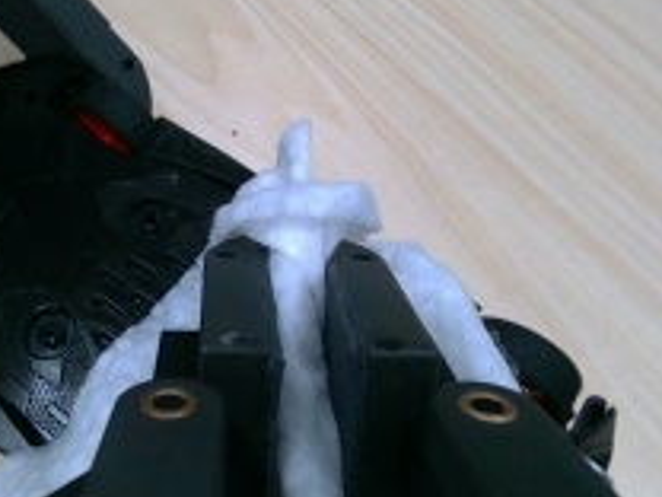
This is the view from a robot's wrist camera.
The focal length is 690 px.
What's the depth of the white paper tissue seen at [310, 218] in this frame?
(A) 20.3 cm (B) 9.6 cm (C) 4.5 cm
(B) 9.6 cm
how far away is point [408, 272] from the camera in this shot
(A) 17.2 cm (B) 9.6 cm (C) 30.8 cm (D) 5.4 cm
(B) 9.6 cm
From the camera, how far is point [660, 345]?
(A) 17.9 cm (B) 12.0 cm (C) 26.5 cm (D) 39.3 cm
(A) 17.9 cm
